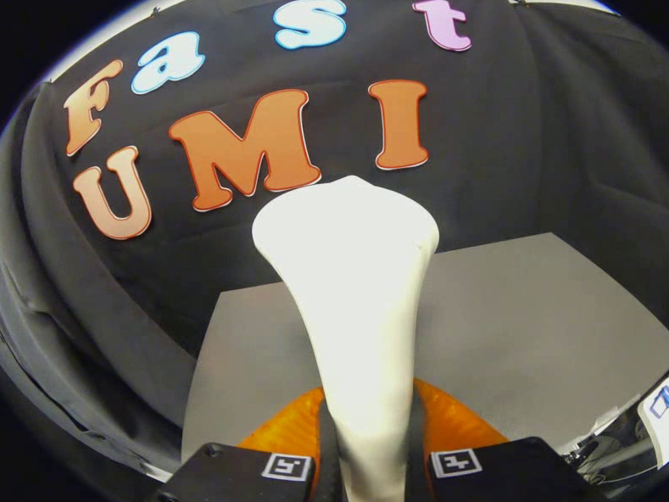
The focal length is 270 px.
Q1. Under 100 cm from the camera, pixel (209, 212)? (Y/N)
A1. Y.

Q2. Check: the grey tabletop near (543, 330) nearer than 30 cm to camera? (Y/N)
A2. Y.

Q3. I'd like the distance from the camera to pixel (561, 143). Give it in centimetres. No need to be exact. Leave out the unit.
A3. 68

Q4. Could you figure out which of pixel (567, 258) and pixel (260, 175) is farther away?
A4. pixel (260, 175)

